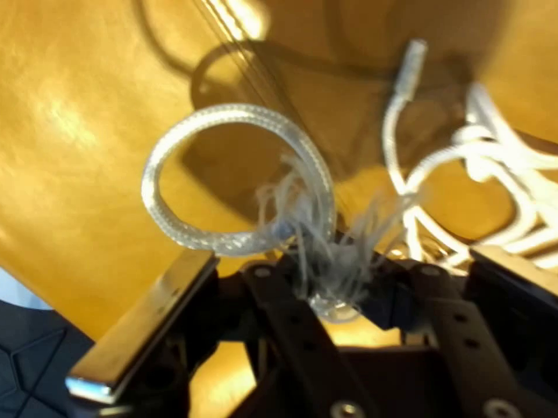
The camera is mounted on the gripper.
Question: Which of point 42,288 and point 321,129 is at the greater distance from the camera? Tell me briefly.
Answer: The more distant is point 42,288.

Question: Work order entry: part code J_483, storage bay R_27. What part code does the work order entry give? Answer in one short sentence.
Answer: The part code is J_483.

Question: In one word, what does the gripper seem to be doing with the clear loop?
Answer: Grasping

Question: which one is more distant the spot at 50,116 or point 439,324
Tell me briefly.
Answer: The spot at 50,116 is farther.

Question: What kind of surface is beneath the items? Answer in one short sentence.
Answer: They are over a shiny, golden-tan surface with a seam or edge running across it.

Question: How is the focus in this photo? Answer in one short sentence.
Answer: The photo is somewhat blurry.

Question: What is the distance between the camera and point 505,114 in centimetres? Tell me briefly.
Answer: 22.2 cm or so.

